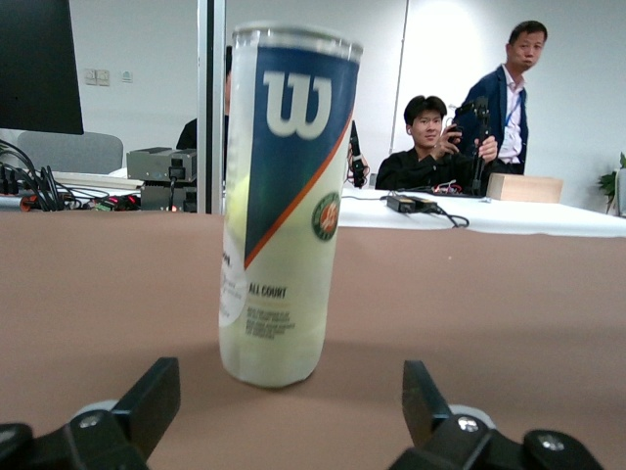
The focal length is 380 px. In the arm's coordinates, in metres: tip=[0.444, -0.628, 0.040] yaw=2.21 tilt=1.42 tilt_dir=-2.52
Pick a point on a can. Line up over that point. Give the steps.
Can: at (284, 215)
Spot straight below the gripper: below the image
Error right in the image: about -0.011 m
Error up in the image: about 0.066 m
Image right, in the arm's axes = (cos(yaw), sin(yaw)) = (cos(2.21), sin(2.21)) = (-0.597, 0.803)
Image up, in the arm's axes = (-sin(yaw), cos(yaw)) = (-0.803, -0.597)
Move = error right * image right + error up * image up = -0.011 * (-0.597, 0.803) + 0.066 * (-0.803, -0.597) = (-0.046, -0.048) m
New position = tip + move = (0.444, -0.628) + (-0.046, -0.048) = (0.398, -0.676) m
Distance to move = sqrt((-0.046)^2 + (-0.048)^2) = 0.066 m
Lined up before moving (within 0.02 m)? 0.066 >= 0.02, so no
